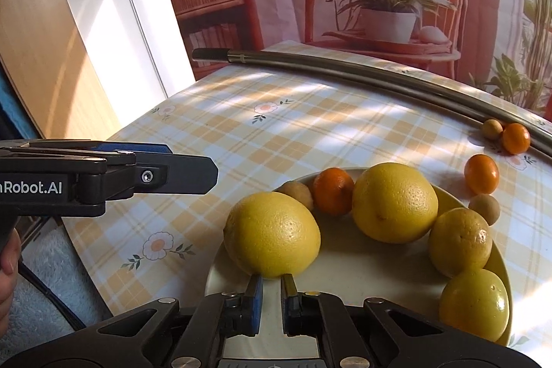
Input: how wide the large yellow citrus at <272, 236> is, in cm? Roughly is fine. Write numbers in words.
Output: Five centimetres
Input: what is distance of the small dull brown fruit at <485, 205> to the camera
In cm, please. Roughly is fine. Write numbers in words.
Output: Eighteen centimetres
Input: please estimate depth for the long curved metal pole at <402, 84>
In cm, please. Roughly is fine. Write numbers in words.
Output: Thirty-two centimetres
